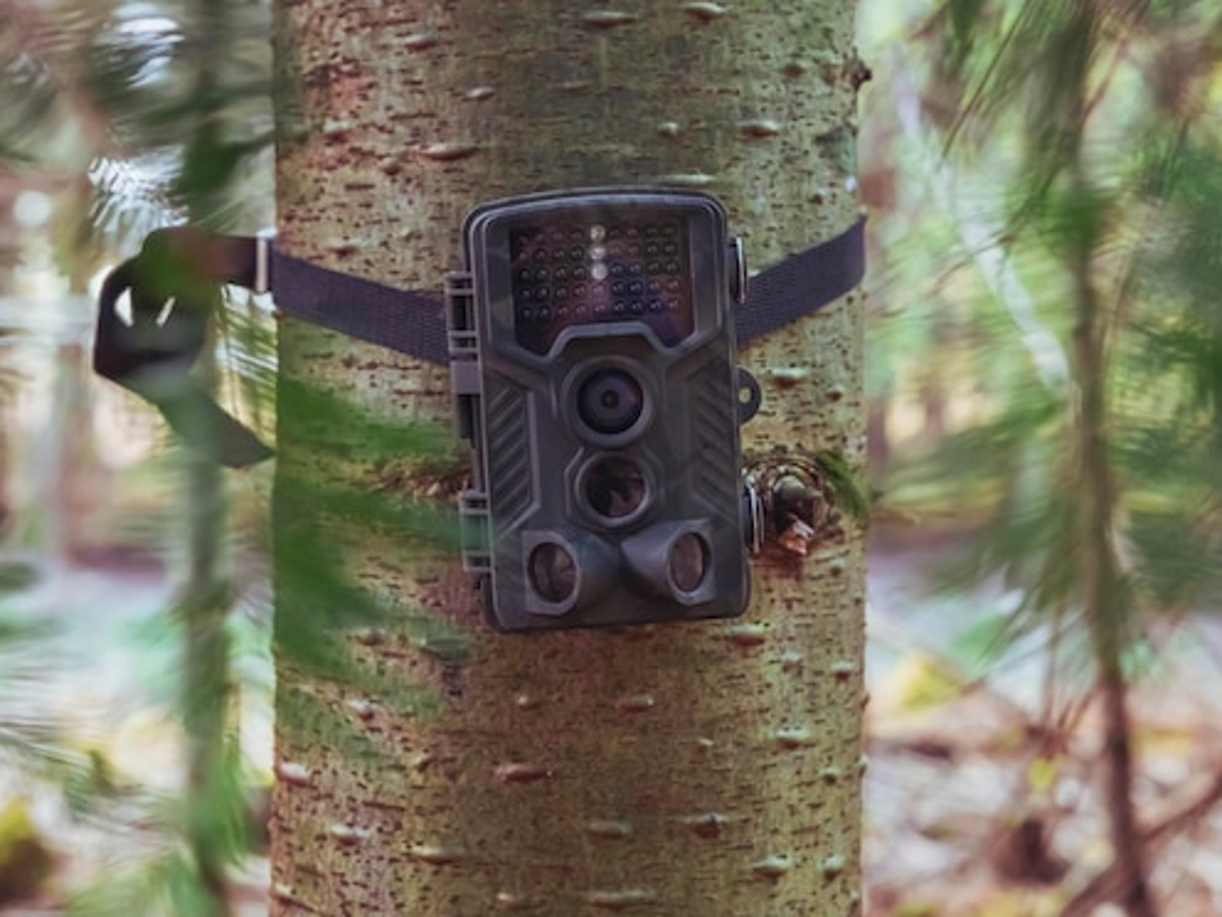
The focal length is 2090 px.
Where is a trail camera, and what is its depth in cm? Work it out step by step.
Location: (602, 407)
Endpoints: (592, 191), (612, 619)
Size in pixels = sqrt((612 - 592)^2 + (619 - 191)^2) = 428 px
Real size: about 14.0 cm
Depth = focal length * real size / size in pixels = 2090 * 14.0 / 428 = 68.4 cm
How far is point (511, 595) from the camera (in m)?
0.69
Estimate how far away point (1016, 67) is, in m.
0.74
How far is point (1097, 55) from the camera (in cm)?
71.6
